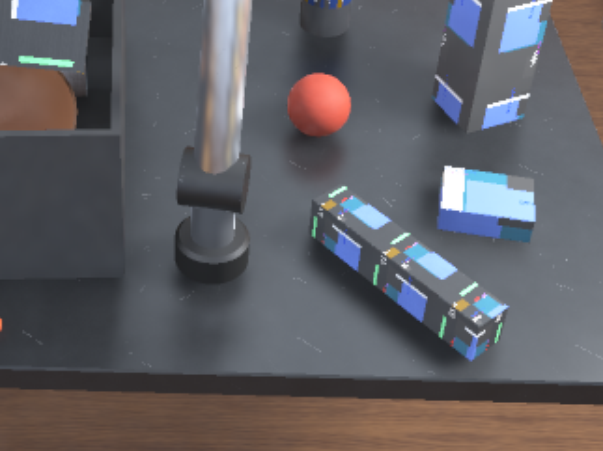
Operator: Guess how far the ball seen at (x=318, y=105) is from the lens. Give it in inches.
Robot: 47.3
Operator: how far away is point (x=200, y=371) from the camera in this shot
Give it in inches.
Robot: 39.5
Operator: When you look at this photo, can you tell me which of the two, point (x=105, y=273) or point (x=361, y=442), is positioned farther away from the camera that took it?
Robot: point (x=361, y=442)
Operator: Which is further into the scene, point (x=99, y=172) or point (x=329, y=32)?
Robot: point (x=329, y=32)
Operator: What's the z-distance of point (x=195, y=211) from the camera, in inches?
Robot: 41.0
Operator: What distance is point (x=53, y=347) from the camera at, in inches?
Robot: 39.7
